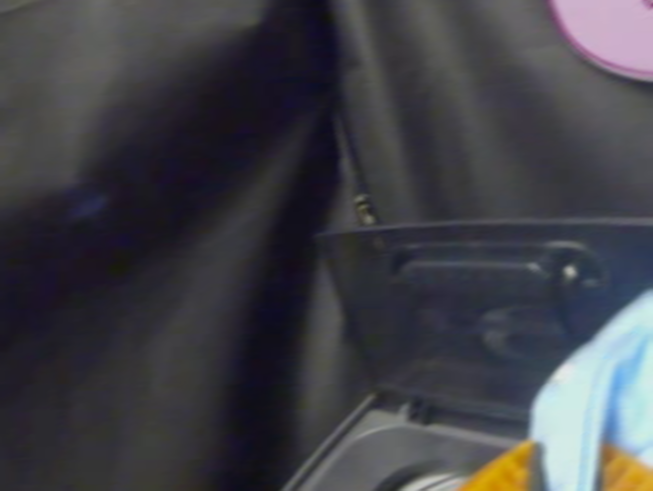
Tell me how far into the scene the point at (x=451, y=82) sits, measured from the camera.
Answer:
55.6 cm
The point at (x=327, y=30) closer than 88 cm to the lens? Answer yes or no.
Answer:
Yes
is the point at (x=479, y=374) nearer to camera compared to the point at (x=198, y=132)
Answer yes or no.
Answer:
Yes
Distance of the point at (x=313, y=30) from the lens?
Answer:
61.4 cm
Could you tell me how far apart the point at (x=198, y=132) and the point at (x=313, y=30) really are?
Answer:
21.6 cm
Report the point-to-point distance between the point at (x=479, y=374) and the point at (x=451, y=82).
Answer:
36.9 cm
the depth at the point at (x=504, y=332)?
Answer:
38.9 cm
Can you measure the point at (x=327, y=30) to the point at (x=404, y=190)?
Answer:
26.1 cm
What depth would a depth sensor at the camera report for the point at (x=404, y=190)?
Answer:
62.8 cm
